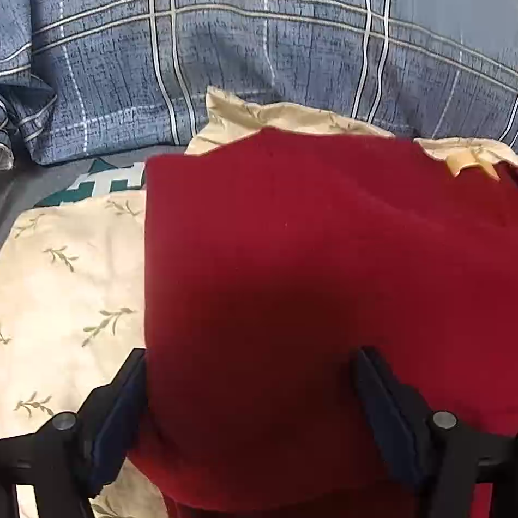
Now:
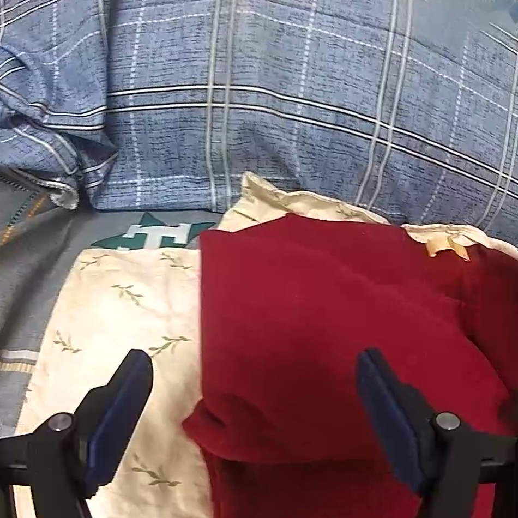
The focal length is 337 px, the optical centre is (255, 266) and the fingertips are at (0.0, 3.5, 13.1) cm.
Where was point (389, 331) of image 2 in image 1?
[409, 269]
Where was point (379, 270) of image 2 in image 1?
[391, 192]
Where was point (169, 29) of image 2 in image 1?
out of view
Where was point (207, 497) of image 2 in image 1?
out of view
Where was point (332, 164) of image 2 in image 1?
[317, 67]
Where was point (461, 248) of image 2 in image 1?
[488, 165]
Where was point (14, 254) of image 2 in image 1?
out of view
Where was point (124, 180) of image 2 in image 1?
[67, 125]
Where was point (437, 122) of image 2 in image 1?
[441, 15]
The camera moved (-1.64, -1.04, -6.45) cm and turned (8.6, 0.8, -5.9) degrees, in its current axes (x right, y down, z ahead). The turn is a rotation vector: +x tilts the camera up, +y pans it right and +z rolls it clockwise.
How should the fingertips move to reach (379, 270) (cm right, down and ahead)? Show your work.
Same point in image 1: (391, 192)
Lens distortion: too large to triangulate
Estimated depth ≈ 24.1 cm
Right of the camera ≈ 9.3 cm
Down from the camera ≈ 0.4 cm
Offset = (right, down, depth) - fingertips = (9.3, 0.4, 24.1) - (0.0, 3.5, 13.1) = (9.3, -3.1, 11.0) cm
Is that point where the fingertips would close? no
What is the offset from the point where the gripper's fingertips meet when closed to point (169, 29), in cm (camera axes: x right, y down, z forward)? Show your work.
Same point in image 1: out of view, so can't triangulate
Estimated depth ≈ 23.1 cm
Right of the camera ≈ -7.4 cm
Down from the camera ≈ -20.4 cm
Offset = (right, down, depth) - fingertips = (-7.4, -20.4, 23.1) - (0.0, 3.5, 13.1) = (-7.4, -23.9, 10.0) cm
Is that point where the fingertips would close? no
